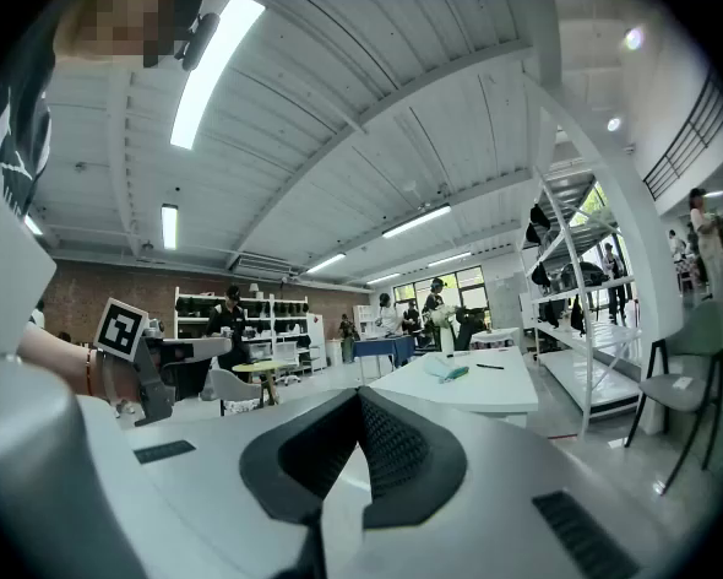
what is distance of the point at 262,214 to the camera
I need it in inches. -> 98.9 in
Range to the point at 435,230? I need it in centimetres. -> 389.1 cm
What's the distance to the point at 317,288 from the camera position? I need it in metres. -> 5.448 m
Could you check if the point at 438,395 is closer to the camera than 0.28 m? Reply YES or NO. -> NO
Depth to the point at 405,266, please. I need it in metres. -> 4.854 m
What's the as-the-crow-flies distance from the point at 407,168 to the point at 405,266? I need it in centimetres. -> 290.3 cm
